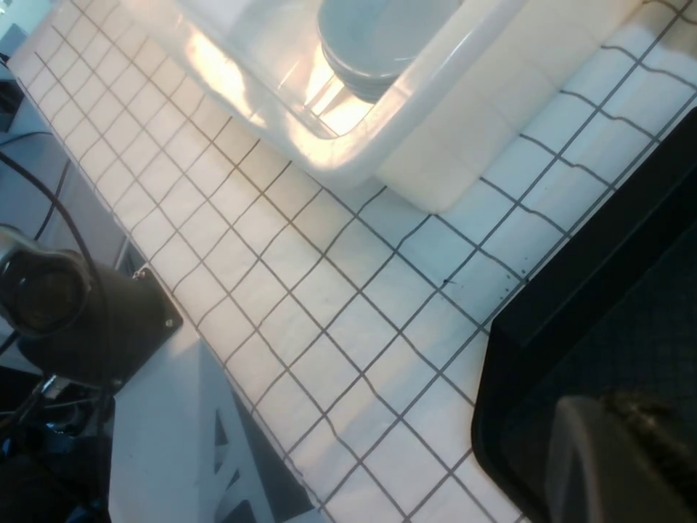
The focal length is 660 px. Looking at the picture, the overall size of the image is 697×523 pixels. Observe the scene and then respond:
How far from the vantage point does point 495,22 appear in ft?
1.111

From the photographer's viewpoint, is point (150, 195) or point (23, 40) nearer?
point (150, 195)

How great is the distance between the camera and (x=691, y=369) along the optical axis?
0.358 meters

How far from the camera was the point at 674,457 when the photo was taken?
0.089 meters

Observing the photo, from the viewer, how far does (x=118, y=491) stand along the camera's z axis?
1.863ft

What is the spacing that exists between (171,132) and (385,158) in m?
0.365

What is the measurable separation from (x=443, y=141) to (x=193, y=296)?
269 millimetres

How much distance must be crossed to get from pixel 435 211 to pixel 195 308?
224 mm

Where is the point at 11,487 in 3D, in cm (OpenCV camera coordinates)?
(-56.3, 37.9, 111.1)

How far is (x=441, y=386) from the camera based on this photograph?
1.397 ft

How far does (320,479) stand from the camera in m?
0.446

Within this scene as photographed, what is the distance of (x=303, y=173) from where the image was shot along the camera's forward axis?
0.550 metres

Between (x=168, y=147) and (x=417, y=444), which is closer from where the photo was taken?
(x=417, y=444)

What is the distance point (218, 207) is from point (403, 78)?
0.284m

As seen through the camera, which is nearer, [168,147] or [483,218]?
[483,218]

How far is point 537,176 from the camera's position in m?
0.443

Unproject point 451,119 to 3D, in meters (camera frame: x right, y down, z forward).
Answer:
(0.061, -0.085, 0.395)

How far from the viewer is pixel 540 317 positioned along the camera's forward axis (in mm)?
380

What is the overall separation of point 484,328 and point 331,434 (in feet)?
0.423

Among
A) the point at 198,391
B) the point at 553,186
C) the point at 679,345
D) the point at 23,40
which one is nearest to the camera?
the point at 679,345

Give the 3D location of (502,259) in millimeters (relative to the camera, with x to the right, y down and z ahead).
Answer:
(102, -1, 435)

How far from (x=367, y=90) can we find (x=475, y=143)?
0.384 ft

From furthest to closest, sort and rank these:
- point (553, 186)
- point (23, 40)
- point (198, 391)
point (23, 40), point (198, 391), point (553, 186)
